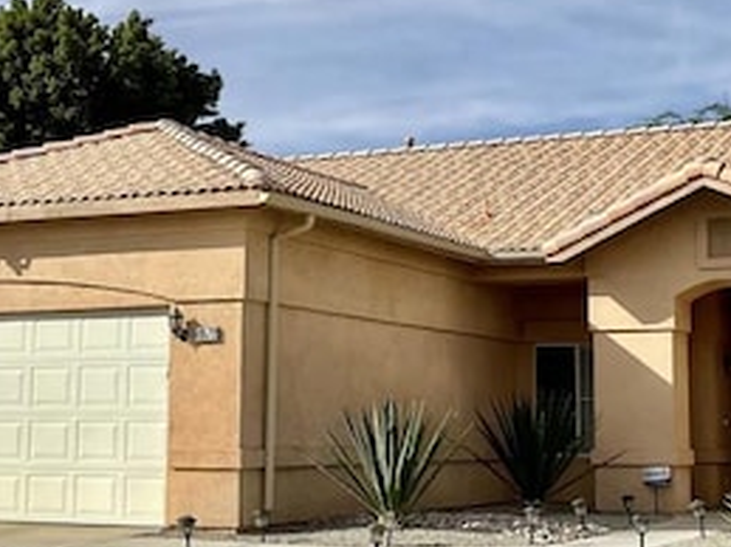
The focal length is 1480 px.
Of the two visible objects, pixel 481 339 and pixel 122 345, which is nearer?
pixel 122 345

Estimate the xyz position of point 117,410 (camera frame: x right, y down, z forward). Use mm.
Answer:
(-2829, 1557, 17000)

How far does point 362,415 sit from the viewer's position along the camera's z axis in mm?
18314

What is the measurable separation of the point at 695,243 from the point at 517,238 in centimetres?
320

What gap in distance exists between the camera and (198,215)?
1660cm

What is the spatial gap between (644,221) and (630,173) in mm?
4631

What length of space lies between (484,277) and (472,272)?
282mm

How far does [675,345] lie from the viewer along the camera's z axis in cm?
1915

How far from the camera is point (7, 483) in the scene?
1754cm

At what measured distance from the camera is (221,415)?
53.0 feet

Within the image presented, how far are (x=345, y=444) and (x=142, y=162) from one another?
173 inches

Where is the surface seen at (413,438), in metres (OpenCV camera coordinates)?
(0.53, 1.79, 16.16)

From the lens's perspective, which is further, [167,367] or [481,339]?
[481,339]

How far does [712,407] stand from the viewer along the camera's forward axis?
20966 mm

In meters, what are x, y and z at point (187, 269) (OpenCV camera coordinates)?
(-1.99, -0.05, 16.60)

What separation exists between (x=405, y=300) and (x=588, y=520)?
3.87 metres

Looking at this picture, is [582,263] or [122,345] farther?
[582,263]

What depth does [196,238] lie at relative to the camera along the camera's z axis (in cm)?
1662

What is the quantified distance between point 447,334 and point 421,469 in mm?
4831

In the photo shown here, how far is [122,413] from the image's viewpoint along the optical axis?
668 inches

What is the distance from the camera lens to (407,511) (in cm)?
1639
